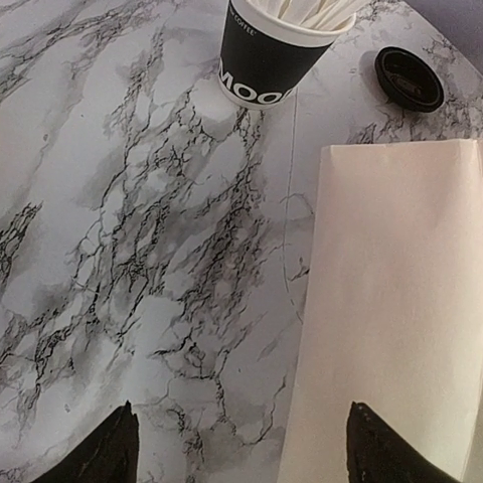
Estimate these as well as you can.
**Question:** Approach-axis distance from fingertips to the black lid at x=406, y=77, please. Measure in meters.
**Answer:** 0.323 m

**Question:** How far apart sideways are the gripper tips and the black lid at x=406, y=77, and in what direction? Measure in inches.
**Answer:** right: 7.7 in

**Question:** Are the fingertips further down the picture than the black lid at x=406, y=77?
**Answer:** yes

